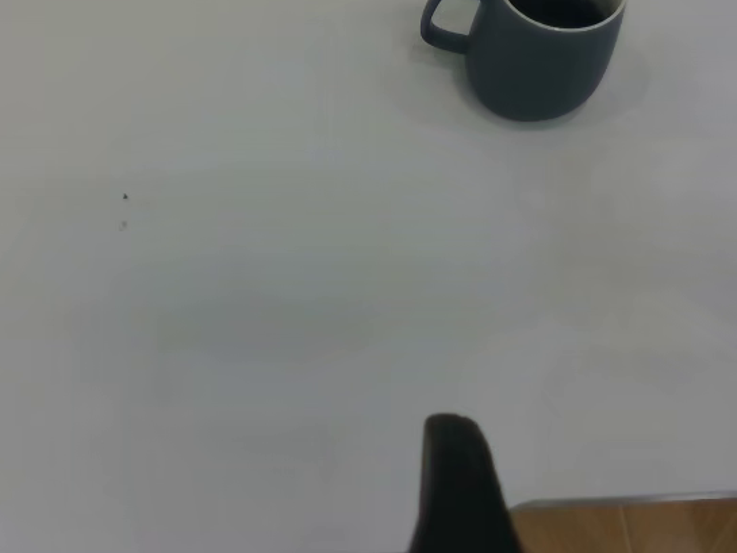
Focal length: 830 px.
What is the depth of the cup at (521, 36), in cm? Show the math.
True size ≈ 13.0 cm
Edge pixels: (422, 36), (617, 36)
Size in pixels = 617 - 422 = 195 px
Distance = focal length × true size / size in pixels = 830 × 13.0 / 195 = 55.3 cm
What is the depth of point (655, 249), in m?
0.53
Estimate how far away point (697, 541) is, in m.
1.37
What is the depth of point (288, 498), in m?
0.46
